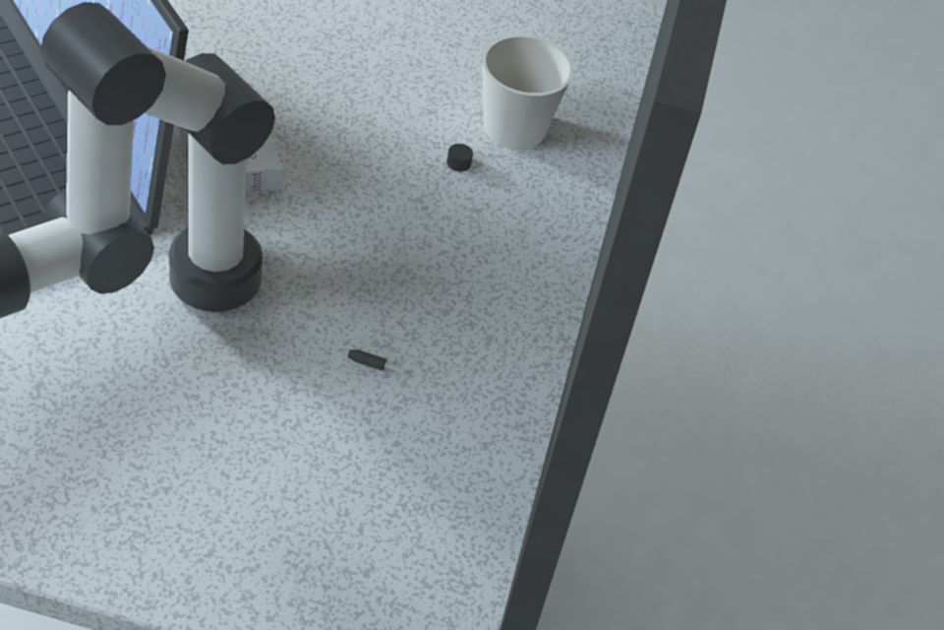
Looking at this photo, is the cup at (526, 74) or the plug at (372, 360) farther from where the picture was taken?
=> the cup
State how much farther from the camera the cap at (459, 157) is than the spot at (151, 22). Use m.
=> 0.20 m
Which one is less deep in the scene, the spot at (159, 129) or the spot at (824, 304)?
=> the spot at (159, 129)
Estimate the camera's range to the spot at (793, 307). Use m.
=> 2.67 m
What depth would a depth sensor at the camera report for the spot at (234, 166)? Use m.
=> 1.19 m
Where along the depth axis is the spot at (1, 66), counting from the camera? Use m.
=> 1.42 m
